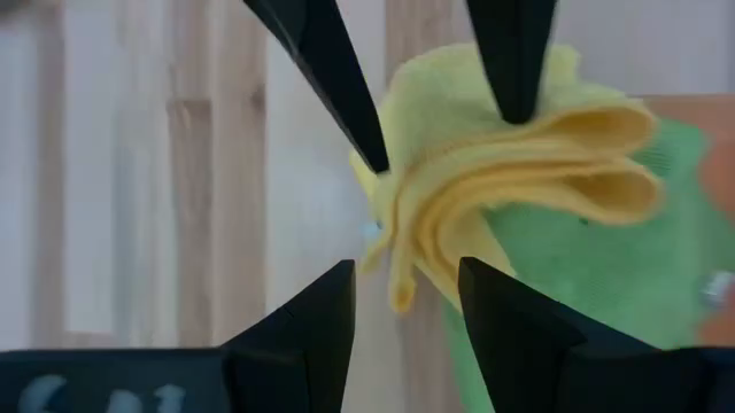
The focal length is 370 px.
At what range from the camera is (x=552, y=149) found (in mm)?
118

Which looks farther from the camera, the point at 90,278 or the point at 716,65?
the point at 90,278

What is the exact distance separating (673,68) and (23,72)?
48.4 cm

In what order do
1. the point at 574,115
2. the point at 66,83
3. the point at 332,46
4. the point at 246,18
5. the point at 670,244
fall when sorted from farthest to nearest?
the point at 66,83, the point at 246,18, the point at 670,244, the point at 574,115, the point at 332,46

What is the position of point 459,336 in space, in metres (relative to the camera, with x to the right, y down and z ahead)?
(0.060, 0.086, 0.251)

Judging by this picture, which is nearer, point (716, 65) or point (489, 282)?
point (489, 282)

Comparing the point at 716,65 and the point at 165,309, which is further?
the point at 165,309

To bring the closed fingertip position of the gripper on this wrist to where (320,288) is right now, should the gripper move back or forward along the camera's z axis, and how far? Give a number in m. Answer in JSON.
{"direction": "back", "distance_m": 0.026}

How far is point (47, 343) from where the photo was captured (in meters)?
0.304

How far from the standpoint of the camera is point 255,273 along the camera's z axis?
0.902 feet

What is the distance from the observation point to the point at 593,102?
0.110 metres

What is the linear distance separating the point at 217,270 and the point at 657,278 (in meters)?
0.294

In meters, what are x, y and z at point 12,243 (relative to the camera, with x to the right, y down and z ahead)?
(-0.301, 0.028, 0.309)

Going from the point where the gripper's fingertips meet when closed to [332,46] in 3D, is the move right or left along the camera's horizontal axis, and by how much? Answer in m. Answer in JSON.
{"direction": "left", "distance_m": 0.019}

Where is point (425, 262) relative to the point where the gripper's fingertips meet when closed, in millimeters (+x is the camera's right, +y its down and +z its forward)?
(12, 2, 43)

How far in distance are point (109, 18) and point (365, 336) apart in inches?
12.56

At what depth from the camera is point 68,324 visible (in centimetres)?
30.1

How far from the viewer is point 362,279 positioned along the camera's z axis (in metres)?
0.262

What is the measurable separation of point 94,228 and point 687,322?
0.422 metres

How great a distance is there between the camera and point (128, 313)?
0.292 m

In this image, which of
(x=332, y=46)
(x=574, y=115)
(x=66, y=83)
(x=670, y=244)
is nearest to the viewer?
(x=332, y=46)

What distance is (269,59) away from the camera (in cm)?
27.2

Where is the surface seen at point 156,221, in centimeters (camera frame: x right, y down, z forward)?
(-16.6, 0.9, 28.6)

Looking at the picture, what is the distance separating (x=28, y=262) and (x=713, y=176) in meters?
0.505

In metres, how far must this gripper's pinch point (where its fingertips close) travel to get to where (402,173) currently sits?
0.041

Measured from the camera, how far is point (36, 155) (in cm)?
30.4

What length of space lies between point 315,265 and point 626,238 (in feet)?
0.654
